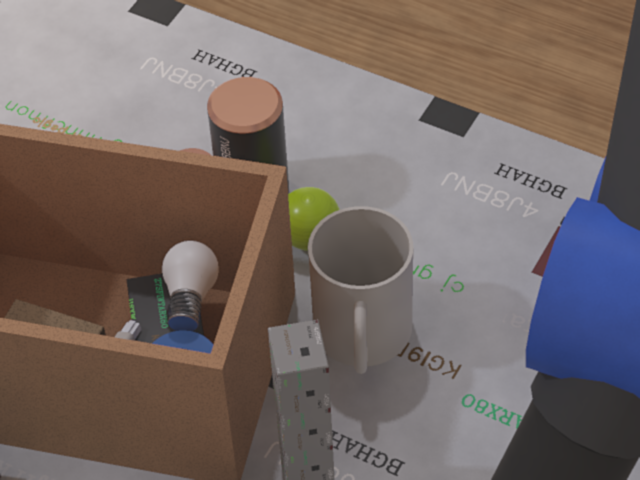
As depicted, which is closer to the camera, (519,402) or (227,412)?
(227,412)

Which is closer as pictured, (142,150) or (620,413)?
(620,413)

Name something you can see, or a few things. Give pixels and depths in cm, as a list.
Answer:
- bulb (188, 282): 140.1 cm
- mug (362, 260): 149.3 cm

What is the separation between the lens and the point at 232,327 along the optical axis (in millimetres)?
1294

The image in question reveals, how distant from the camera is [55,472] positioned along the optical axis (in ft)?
4.653

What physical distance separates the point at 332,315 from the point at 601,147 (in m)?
1.319

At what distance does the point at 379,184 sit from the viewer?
1.598 meters

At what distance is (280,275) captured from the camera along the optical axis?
1.439 metres

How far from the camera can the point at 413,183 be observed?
159.7cm

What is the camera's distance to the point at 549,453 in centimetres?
92.7

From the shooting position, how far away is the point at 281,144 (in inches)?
60.06

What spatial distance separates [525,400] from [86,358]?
0.379 m

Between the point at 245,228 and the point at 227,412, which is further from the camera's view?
the point at 245,228

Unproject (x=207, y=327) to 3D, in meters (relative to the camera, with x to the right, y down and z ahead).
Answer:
(-0.097, 0.076, 1.500)

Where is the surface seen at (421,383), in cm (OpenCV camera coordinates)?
(8.6, 12.1, 146.0)

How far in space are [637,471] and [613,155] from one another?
546 millimetres

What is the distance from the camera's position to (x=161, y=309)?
4.757 ft

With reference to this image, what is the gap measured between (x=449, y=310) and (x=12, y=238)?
15.39 inches
